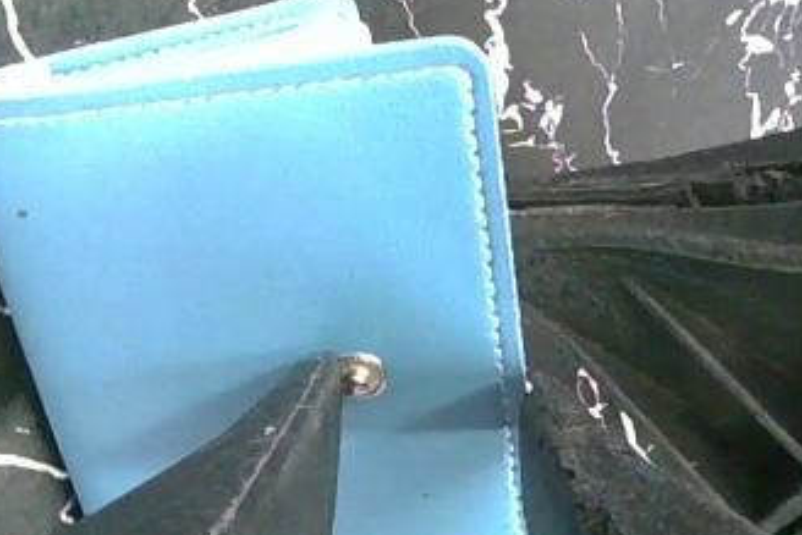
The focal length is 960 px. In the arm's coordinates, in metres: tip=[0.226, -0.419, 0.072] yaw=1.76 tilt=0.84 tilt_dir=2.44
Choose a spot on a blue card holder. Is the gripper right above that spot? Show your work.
Blue card holder: pixel (223, 199)
Where the gripper would land: (423, 386)
Gap right in the image ≈ -0.021 m
Gap up in the image ≈ 0.029 m
Image right, in the arm's axes = (cos(yaw), sin(yaw)) = (cos(1.76), sin(1.76)) = (-0.188, 0.982)
Image up, in the arm's axes = (-sin(yaw), cos(yaw)) = (-0.982, -0.188)
Move = gap right × image right + gap up × image up = -0.021 × (-0.188, 0.982) + 0.029 × (-0.982, -0.188) = (-0.025, -0.026) m
Target = tip + move = (0.226, -0.419) + (-0.025, -0.026) = (0.201, -0.445) m
Distance to move = √((-0.025)² + (-0.026)²) = 0.036 m
Lined up (within 0.02 m)? 0.036 ≥ 0.02, so no
